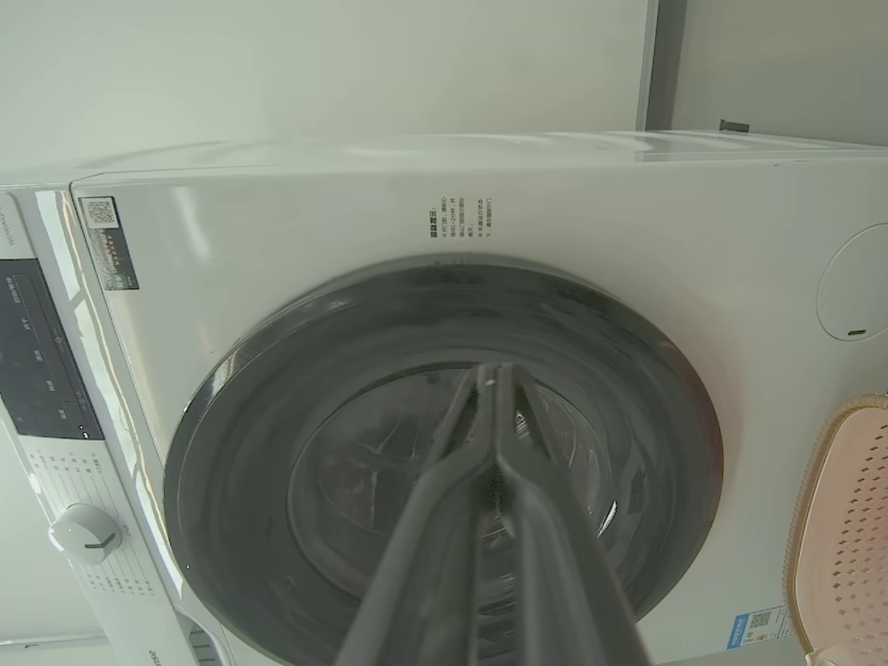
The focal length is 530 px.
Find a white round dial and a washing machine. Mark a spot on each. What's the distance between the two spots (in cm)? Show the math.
White round dial: pixel (87, 536), depth ≈ 49.4 cm
Washing machine: pixel (234, 302), depth ≈ 39.0 cm
Offset in the image plane ≈ 29.2 cm
Depth offset = 49.4 - 39.0 = 10.4 cm
Total distance = √(offset in the image plane² + depth offset²) = √(29.2² + 10.4²) = 31.0 cm
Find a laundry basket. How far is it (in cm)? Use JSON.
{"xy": [843, 582], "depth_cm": 50.7}
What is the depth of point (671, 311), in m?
0.453
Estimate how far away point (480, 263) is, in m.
0.383
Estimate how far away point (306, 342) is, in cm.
38.3
